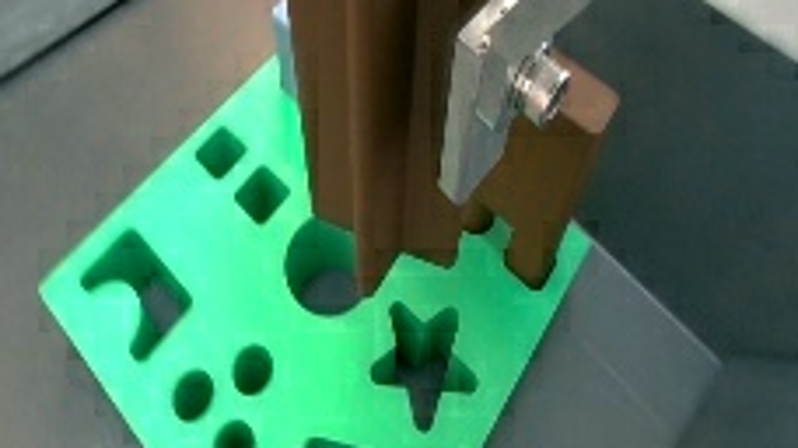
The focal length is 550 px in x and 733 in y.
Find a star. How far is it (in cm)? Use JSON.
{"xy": [421, 362], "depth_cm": 33.4}
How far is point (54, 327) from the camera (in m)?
0.353
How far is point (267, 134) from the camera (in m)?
0.362
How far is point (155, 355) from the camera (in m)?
0.292
